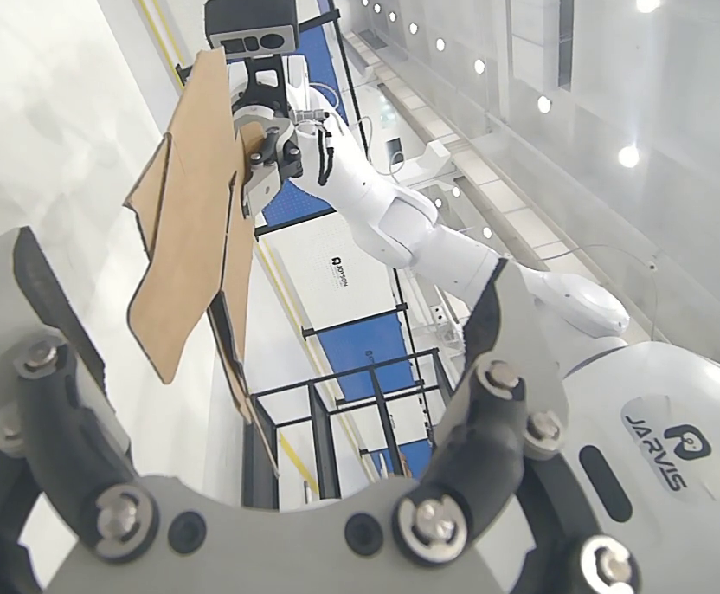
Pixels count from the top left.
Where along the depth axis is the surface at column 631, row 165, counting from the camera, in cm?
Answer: ~447.8 centimetres
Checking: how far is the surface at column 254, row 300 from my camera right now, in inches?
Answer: ~121.1 inches
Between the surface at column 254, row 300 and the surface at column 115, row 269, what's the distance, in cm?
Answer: ~275.6 centimetres
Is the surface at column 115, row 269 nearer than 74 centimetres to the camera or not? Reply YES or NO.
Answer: YES
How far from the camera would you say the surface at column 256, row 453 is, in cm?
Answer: ~220.7 centimetres
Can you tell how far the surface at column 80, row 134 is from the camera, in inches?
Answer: ~13.7 inches
